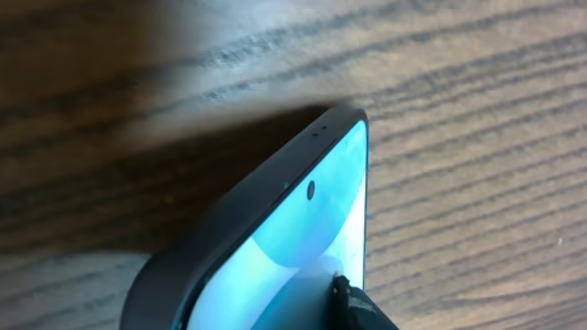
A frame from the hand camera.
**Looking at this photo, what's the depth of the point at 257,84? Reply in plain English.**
Close to 3.7 inches.

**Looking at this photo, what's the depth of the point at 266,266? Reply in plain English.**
Close to 2.4 inches.

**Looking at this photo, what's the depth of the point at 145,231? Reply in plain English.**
Close to 3.9 inches.

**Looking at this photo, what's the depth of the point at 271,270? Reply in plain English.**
Close to 2.5 inches.

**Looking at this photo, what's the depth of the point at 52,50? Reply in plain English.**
Close to 3.1 inches.

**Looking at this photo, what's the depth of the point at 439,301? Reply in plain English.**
Close to 5.7 inches.

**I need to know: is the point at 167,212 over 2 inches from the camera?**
Yes.

